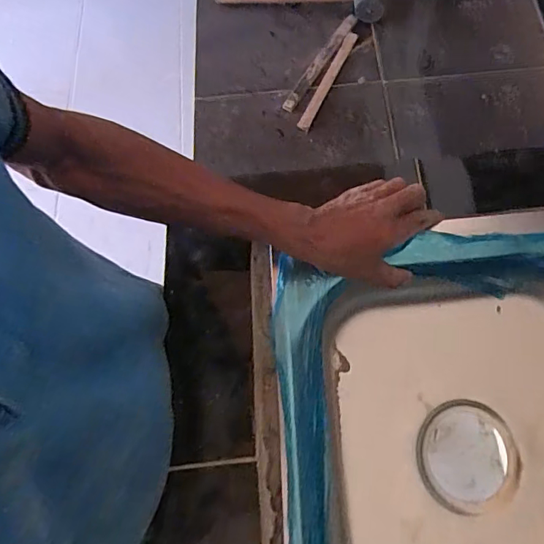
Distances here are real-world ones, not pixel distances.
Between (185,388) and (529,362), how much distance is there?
1.318ft

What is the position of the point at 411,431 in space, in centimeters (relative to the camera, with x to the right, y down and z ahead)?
(16.8, 18.3, 58.2)

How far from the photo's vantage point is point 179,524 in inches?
19.58

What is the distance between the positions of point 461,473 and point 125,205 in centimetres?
47.0

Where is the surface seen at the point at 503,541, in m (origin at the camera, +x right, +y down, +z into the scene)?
(0.252, 0.285, 0.539)

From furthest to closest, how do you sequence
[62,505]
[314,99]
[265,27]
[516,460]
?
[265,27] > [314,99] > [516,460] > [62,505]

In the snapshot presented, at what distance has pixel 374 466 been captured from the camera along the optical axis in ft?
1.90

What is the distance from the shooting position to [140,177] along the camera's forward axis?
421 mm

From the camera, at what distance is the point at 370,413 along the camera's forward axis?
58.5cm

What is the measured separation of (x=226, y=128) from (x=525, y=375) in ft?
1.77

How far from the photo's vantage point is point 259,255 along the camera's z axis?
547 millimetres

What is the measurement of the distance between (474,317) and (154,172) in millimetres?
408

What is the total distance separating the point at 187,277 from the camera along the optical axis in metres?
0.54

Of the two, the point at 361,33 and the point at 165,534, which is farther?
the point at 361,33

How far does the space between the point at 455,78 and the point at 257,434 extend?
0.57 meters

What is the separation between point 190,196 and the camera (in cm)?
43.4

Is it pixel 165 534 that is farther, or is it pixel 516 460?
pixel 516 460

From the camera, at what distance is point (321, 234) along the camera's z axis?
1.490ft

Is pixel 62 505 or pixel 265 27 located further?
pixel 265 27

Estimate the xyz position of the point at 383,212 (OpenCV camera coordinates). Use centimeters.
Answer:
(11.5, -6.3, 46.8)

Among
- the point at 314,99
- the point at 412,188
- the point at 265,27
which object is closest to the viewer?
the point at 412,188

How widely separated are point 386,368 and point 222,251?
0.24m

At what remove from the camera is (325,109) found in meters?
0.71
